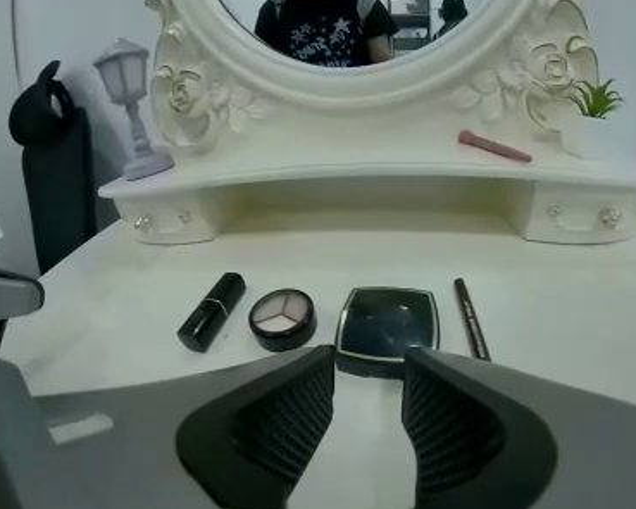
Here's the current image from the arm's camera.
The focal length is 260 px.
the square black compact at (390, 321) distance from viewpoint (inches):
6.6
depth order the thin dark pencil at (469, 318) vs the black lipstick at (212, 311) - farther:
black lipstick
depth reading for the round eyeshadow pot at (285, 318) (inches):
7.5
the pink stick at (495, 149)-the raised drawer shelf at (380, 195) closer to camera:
pink stick
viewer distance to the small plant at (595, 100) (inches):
5.9
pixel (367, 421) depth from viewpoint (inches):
5.4
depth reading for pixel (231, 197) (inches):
14.7
